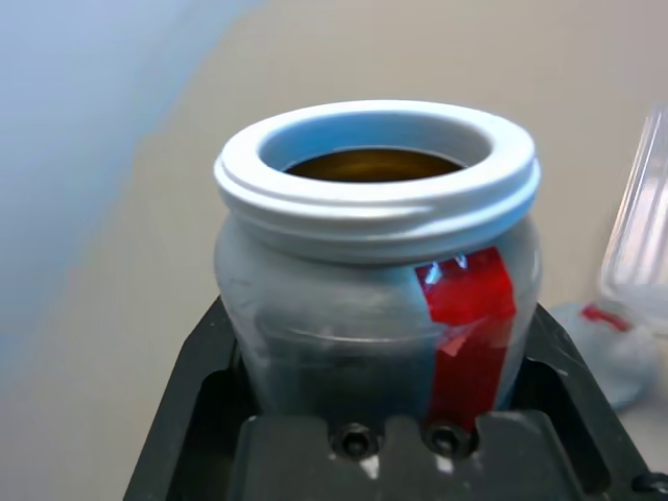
Query: How far away from the viewer does the spot at <545, 185> sit? A rough figure will do.
Result: approximately 10 in
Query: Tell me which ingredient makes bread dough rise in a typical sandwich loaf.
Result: yeast
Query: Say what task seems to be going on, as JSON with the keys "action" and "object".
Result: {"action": "holding or picking up", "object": "translucent jar-like container with a white rim"}
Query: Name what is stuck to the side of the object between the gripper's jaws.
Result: a strip of red tape
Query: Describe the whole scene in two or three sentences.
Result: A black gripper is at the bottom of the view, with a translucent container with a thick white rim in its grasp. The background is a plain, blurry beige surface with a bluish area at the left. At the right edge are a clear plastic item and a blurry pale object with a red mark.
